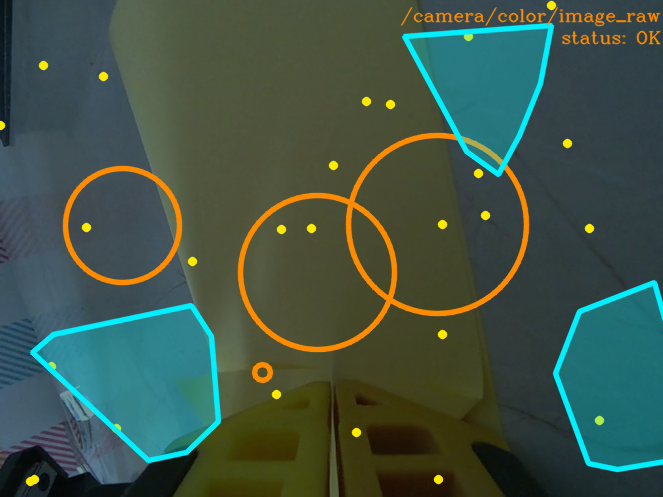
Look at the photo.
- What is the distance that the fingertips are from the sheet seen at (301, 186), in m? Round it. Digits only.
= 0.05
